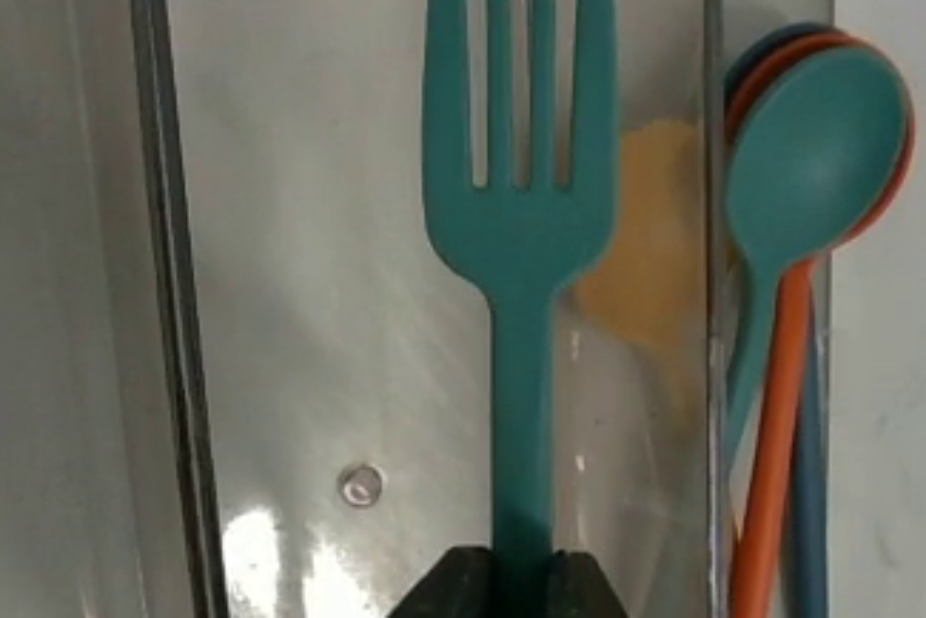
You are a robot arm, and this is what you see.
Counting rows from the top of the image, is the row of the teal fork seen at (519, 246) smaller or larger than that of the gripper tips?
The row number is smaller for the teal fork seen at (519, 246).

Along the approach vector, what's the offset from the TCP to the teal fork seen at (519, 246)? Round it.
The forward distance from the fingertips along the approach axis to the teal fork seen at (519, 246) is 1 inch.

